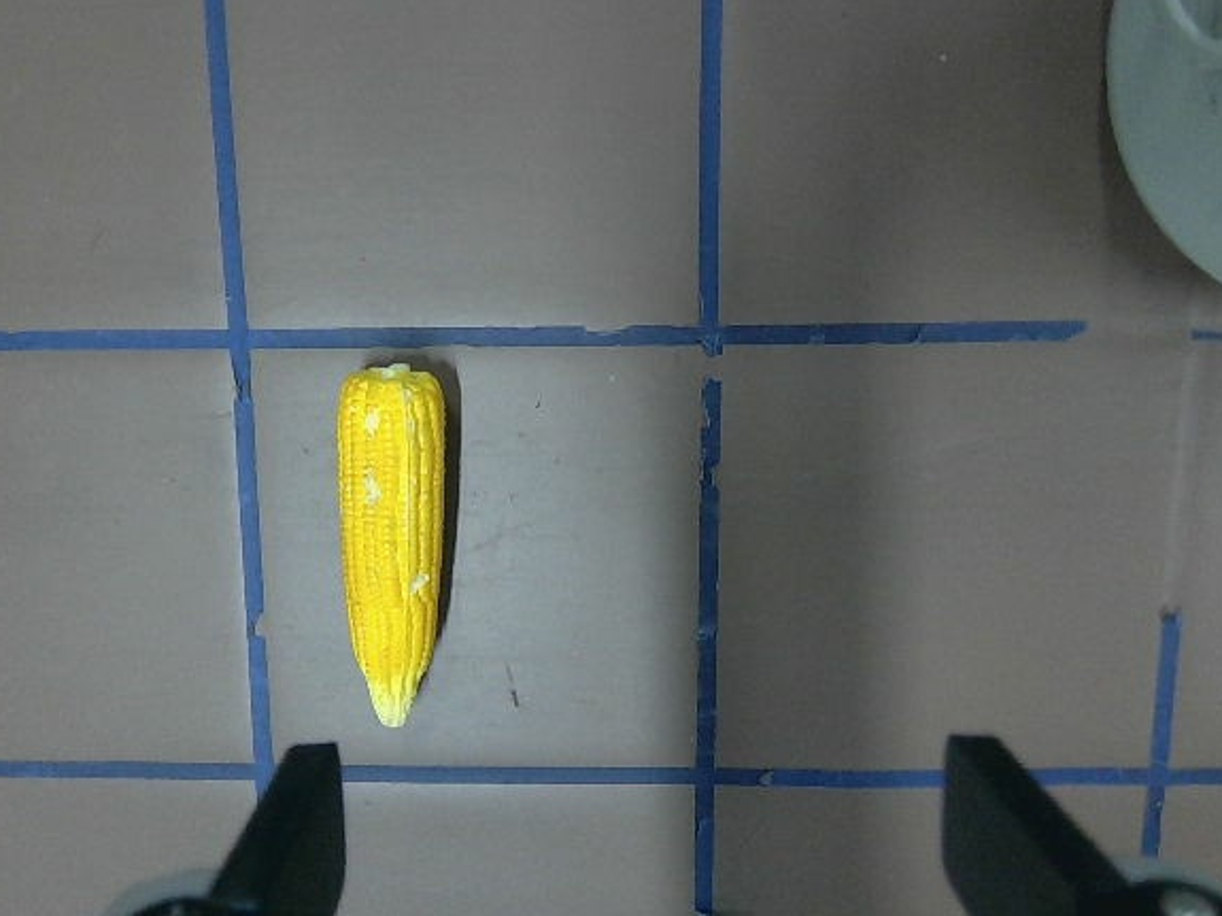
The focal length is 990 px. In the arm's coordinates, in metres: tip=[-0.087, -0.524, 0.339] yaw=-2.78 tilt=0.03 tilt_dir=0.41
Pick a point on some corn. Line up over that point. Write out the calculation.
Corn: at (389, 432)
Where the gripper would land: (606, 442)
Offset right in the image: about -0.103 m
Offset up in the image: about 0.013 m
Image right, in the arm's axes = (cos(yaw), sin(yaw)) = (cos(-2.78), sin(-2.78)) = (-0.935, -0.354)
Image up, in the arm's axes = (-sin(yaw), cos(yaw)) = (0.354, -0.935)
Move = offset right * image right + offset up * image up = -0.103 * (-0.935, -0.354) + 0.013 * (0.354, -0.935) = (0.101, 0.024) m
New position = tip + move = (-0.087, -0.524) + (0.101, 0.024) = (0.014, -0.500) m
Length of the move = sqrt(0.101^2 + 0.024^2) = 0.104 m
Lined up before the move (within 0.02 m)? 0.104 >= 0.02, so no
